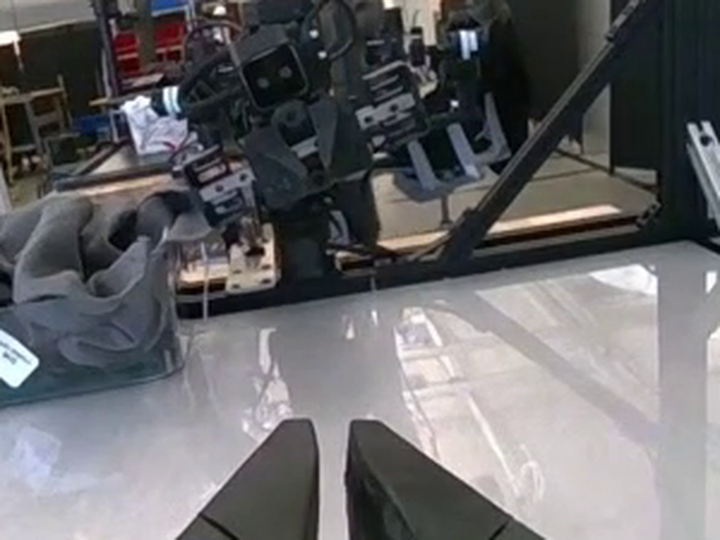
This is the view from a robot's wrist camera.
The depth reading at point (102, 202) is 65.0 cm.
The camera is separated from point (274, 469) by 8.6 cm.
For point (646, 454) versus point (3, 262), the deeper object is point (3, 262).
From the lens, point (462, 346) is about 61.7 cm away.
